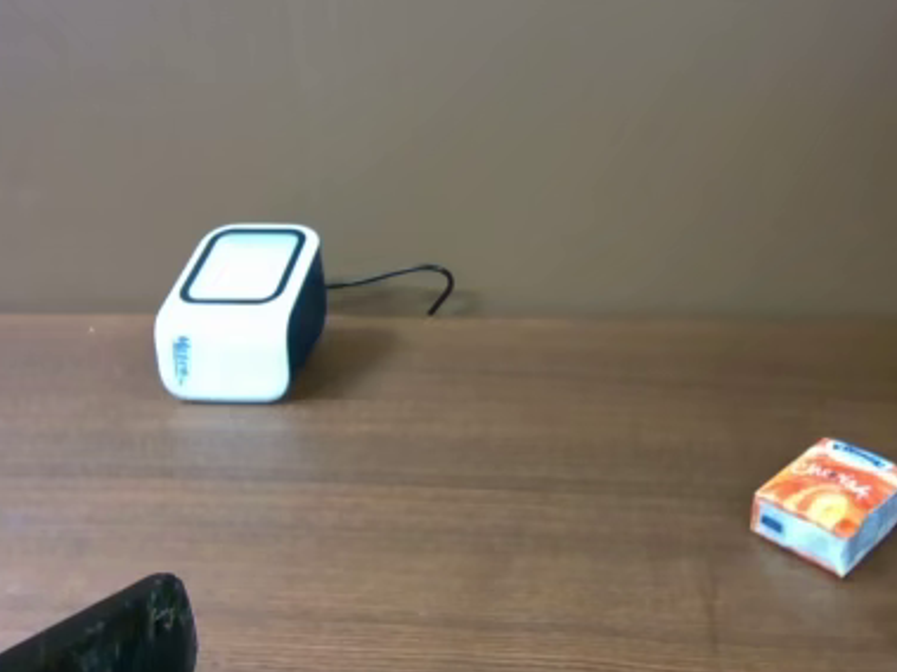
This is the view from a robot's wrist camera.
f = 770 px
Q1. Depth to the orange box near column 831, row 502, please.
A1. 0.367m

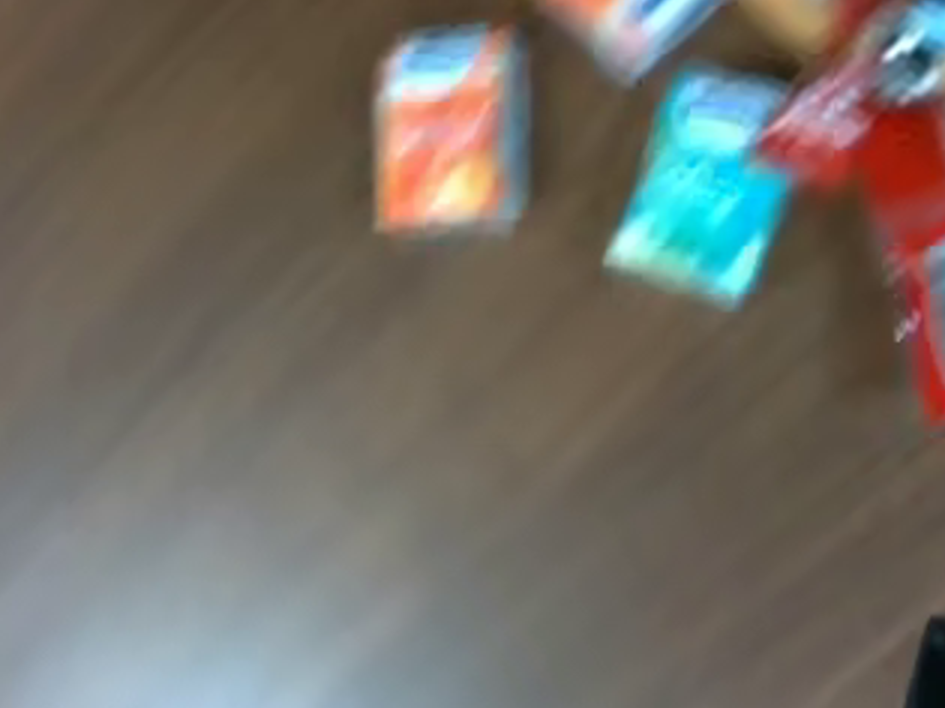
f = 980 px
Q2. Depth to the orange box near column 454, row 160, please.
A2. 0.383m

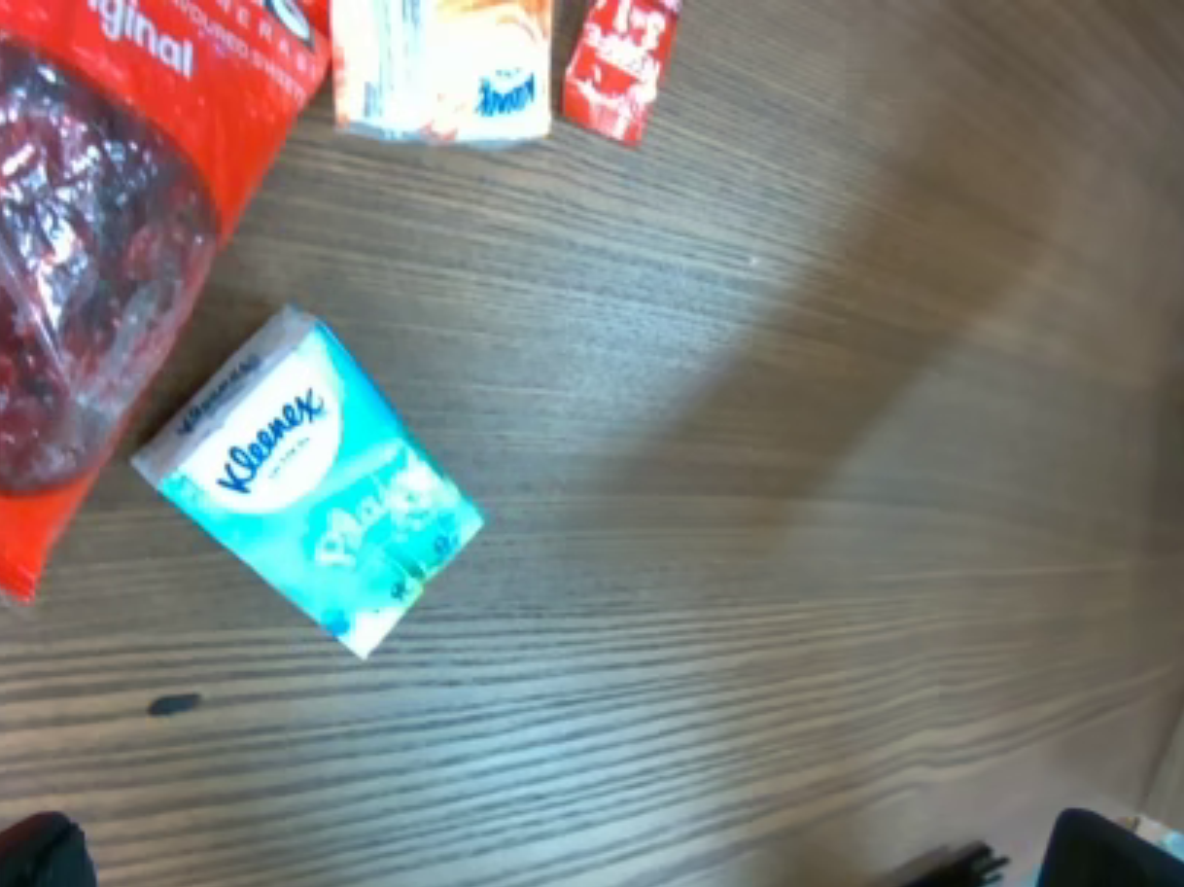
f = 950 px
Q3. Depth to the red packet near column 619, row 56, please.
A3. 0.259m

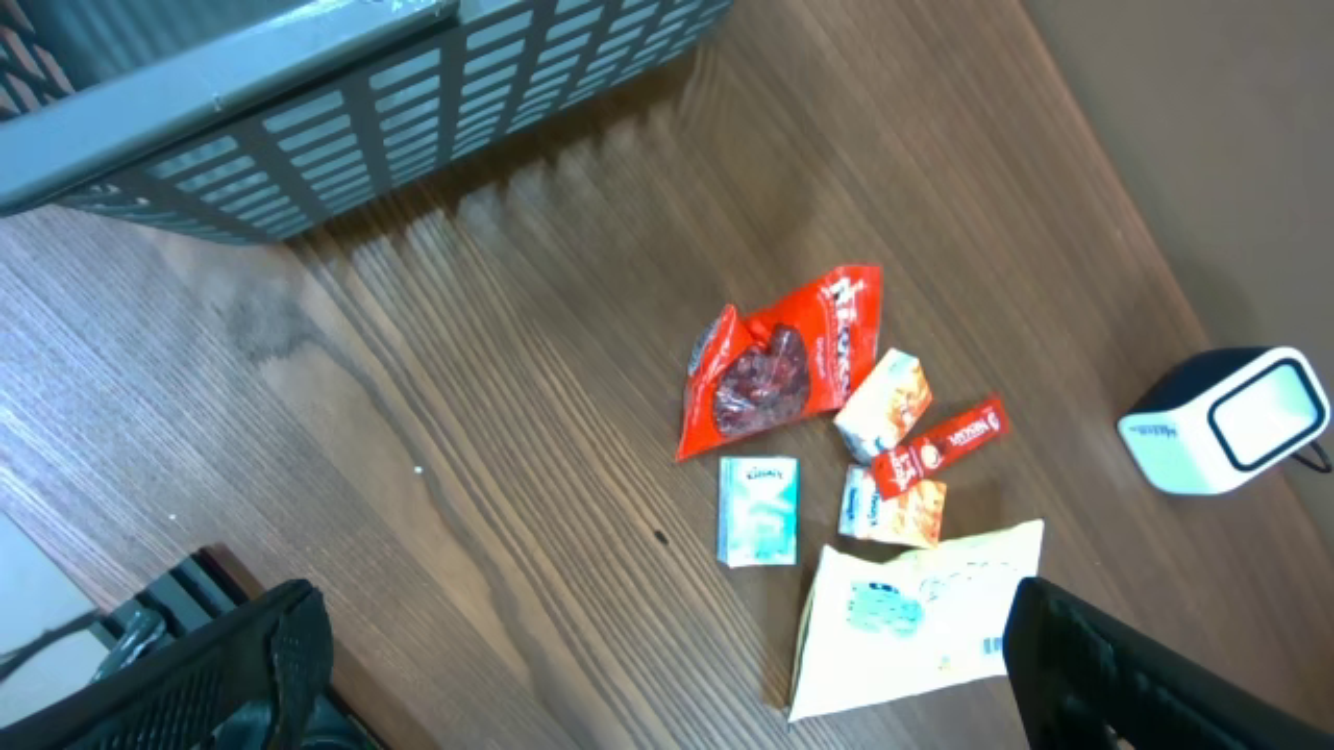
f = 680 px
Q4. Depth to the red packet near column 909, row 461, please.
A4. 0.497m

